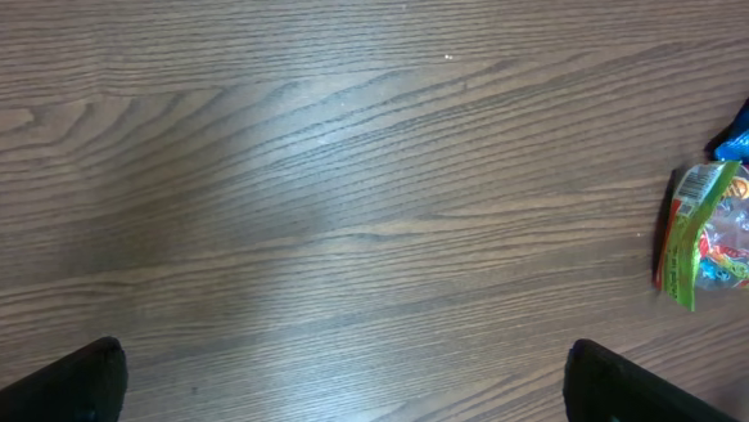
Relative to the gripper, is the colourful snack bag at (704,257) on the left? No.
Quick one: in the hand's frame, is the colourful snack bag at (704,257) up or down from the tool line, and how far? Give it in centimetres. 13.1 cm down.
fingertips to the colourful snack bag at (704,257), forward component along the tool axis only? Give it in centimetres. About 25.5 cm.
